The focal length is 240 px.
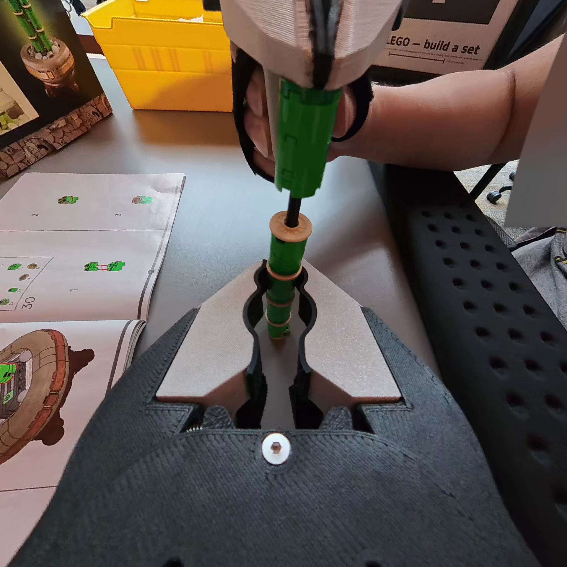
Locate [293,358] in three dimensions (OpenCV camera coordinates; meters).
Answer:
(0.007, 0.053, 0.169)

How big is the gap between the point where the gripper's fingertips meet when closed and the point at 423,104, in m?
0.22

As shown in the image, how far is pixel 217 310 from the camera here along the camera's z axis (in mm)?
94

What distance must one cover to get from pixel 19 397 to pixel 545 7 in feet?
3.98

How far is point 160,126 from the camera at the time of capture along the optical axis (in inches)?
13.90

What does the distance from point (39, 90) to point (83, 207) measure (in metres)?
0.16

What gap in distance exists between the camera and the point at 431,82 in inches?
9.54

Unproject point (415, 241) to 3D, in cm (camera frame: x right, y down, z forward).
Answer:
(12.2, -3.9, 21.9)

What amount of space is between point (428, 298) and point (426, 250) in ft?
0.16

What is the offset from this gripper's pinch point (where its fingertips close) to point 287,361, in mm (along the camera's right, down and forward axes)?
(3, 70, 15)

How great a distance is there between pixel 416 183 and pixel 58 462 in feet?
1.22

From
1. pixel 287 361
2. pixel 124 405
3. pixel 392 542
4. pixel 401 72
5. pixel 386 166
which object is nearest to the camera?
pixel 392 542

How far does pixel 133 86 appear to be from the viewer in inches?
13.86

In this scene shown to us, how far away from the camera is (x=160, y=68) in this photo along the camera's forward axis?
337mm

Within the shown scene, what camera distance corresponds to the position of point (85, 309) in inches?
6.94

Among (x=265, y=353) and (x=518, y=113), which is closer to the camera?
(x=265, y=353)

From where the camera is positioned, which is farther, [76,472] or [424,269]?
[424,269]

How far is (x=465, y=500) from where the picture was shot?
0.05 m

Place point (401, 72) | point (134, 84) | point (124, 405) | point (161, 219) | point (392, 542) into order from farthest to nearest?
point (401, 72) > point (134, 84) > point (161, 219) > point (124, 405) > point (392, 542)

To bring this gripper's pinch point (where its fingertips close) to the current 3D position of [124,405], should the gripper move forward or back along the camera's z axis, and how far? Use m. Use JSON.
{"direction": "back", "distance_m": 0.090}

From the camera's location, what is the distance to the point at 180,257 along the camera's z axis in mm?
215

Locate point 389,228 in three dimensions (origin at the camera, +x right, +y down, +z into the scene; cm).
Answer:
(11.3, -5.9, 25.5)

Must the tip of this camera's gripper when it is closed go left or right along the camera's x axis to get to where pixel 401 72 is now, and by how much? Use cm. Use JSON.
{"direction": "right", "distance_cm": 23.2}

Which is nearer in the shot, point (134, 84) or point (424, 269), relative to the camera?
point (424, 269)

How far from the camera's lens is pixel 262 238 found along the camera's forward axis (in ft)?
0.77

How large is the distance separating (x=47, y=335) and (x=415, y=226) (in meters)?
0.30

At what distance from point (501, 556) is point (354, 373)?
0.04 metres
